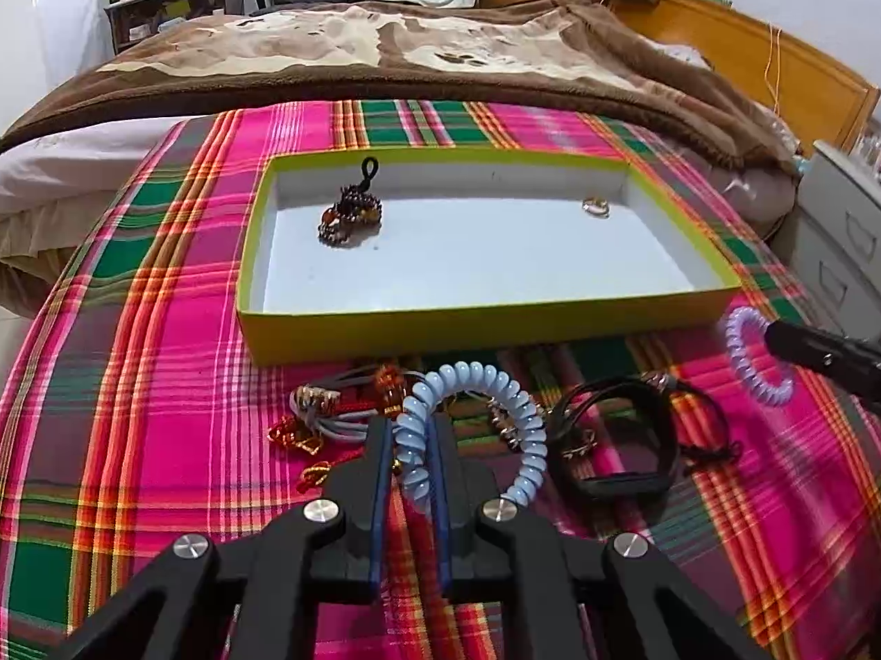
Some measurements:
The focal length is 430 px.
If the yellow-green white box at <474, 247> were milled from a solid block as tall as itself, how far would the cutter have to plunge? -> About 31 millimetres.
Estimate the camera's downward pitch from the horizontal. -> About 48°.
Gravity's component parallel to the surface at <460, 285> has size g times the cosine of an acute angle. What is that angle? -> About 90°.
